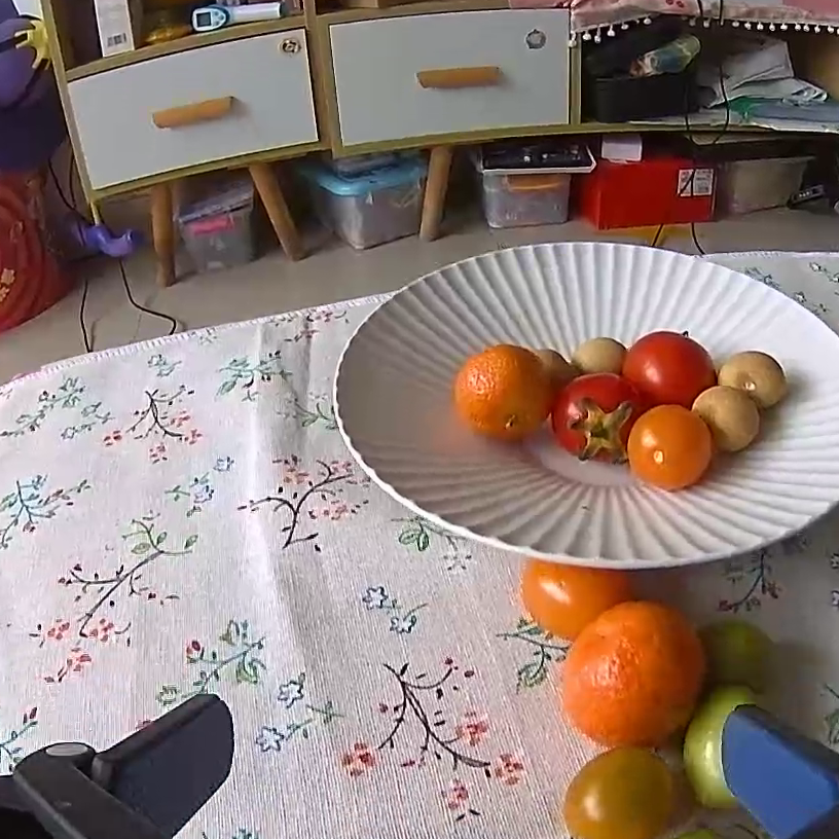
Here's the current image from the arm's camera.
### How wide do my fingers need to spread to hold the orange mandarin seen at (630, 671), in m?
0.040

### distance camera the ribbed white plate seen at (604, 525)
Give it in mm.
249

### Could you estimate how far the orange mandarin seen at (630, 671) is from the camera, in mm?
199

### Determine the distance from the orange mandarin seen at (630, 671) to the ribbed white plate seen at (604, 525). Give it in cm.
6.3

